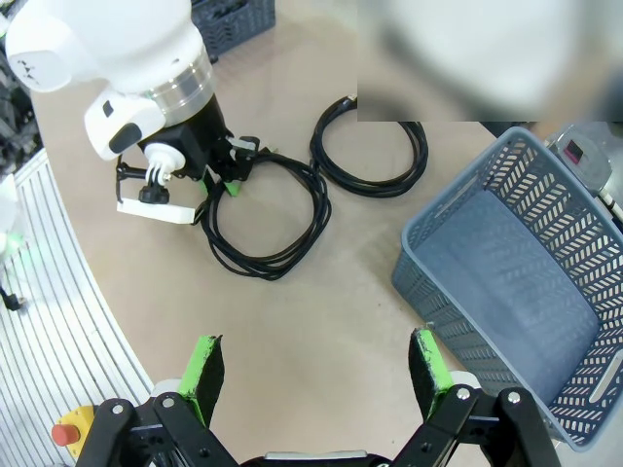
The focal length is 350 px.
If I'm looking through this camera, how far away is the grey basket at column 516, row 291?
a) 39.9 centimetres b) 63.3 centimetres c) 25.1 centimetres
a
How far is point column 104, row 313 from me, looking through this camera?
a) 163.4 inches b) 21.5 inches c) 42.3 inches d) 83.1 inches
b
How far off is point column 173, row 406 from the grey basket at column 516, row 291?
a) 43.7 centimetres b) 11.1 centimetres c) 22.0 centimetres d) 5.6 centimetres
a
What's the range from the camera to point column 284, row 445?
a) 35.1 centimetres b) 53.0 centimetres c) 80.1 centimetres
a
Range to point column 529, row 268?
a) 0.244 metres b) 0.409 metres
b
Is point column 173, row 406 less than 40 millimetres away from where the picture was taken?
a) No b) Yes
a
